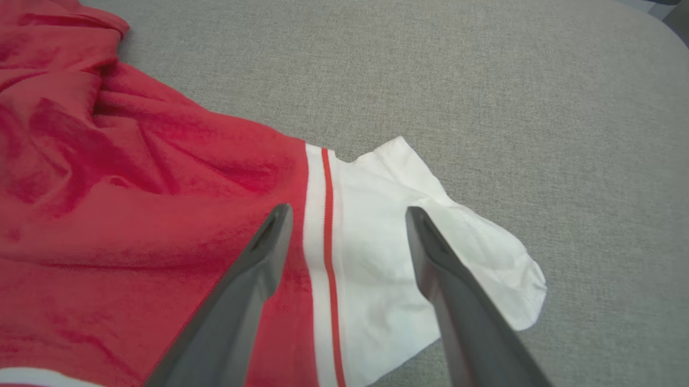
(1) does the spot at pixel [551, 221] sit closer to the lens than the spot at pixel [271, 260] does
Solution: Nope
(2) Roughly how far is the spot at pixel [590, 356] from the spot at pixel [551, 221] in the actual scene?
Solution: 7.0 centimeters
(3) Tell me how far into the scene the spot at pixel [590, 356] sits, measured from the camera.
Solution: 14.1 centimeters
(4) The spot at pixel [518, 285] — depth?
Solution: 14.8 centimeters
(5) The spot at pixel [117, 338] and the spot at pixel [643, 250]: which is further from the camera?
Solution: The spot at pixel [643, 250]
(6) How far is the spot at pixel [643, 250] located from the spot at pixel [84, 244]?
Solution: 31.2 centimeters
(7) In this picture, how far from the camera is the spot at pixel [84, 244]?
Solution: 14.5 centimeters
